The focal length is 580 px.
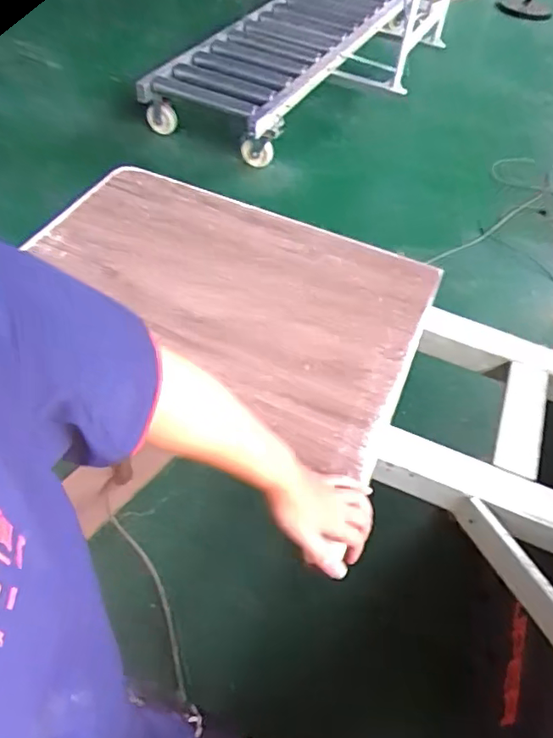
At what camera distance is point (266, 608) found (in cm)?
152.7

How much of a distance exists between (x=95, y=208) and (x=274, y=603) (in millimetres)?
1078

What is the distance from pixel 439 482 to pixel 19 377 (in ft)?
1.999

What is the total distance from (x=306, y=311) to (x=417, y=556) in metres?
0.937

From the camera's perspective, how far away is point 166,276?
98.5 cm

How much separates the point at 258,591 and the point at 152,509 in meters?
0.370

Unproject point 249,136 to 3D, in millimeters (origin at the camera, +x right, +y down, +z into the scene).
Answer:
(-128, -1111, 2767)

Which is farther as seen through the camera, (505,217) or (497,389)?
(505,217)

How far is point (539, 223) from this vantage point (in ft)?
8.547

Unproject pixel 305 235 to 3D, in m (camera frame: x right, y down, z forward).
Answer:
(0.055, -0.250, 1.087)

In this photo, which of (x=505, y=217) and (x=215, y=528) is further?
(x=505, y=217)

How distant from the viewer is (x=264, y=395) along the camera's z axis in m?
0.830

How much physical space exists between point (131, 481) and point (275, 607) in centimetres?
51.5

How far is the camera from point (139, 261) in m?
1.000

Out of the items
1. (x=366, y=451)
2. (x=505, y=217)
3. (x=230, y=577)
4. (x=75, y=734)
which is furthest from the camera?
(x=505, y=217)

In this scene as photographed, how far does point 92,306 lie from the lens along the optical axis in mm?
405

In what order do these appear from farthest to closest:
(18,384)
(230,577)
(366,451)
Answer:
(230,577), (366,451), (18,384)

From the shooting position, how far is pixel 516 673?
0.906 metres

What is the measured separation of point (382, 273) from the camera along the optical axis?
3.403ft

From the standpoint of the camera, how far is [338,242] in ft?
3.589

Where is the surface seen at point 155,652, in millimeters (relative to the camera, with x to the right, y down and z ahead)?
(-281, 659, 1346)

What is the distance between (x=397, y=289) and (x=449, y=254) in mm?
1784

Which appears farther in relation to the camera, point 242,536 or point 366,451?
point 242,536
